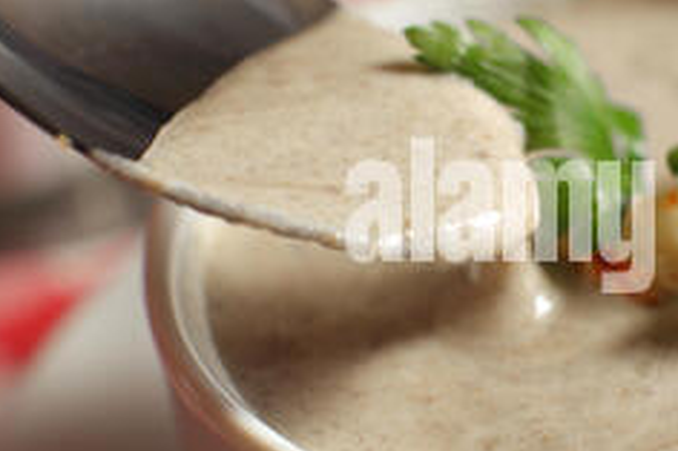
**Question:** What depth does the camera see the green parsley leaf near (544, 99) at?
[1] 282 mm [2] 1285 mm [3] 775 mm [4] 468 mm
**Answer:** [1] 282 mm

